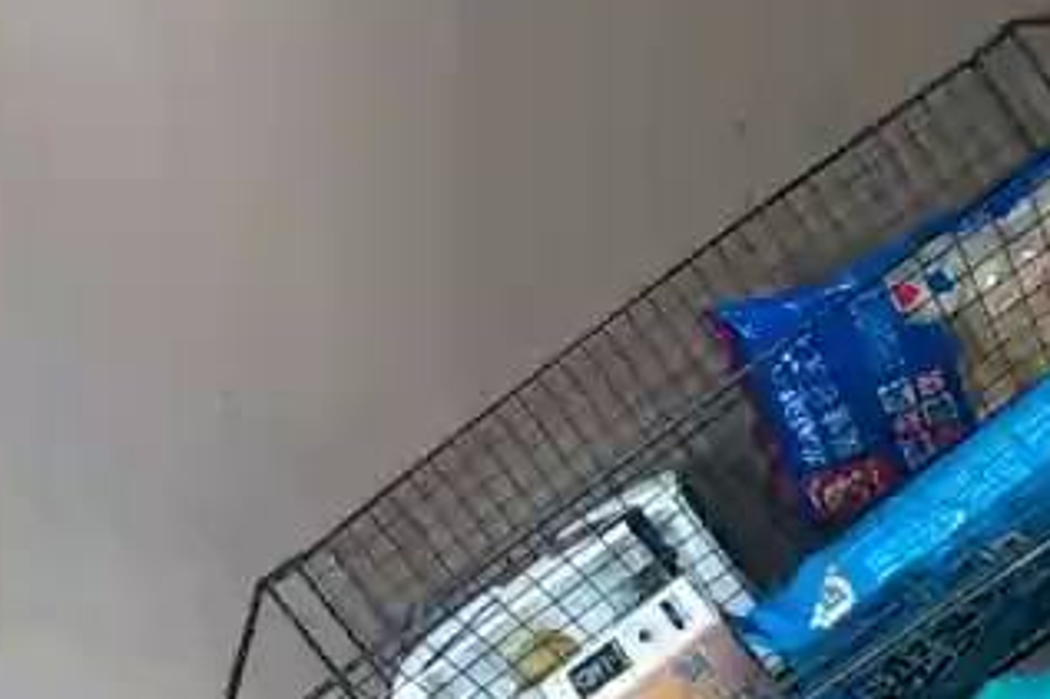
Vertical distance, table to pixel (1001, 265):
0.054 m
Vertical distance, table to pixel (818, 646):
0.199 m
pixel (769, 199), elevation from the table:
0.026 m
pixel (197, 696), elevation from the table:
0.000 m
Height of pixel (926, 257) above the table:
0.054 m
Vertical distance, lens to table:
0.601 m
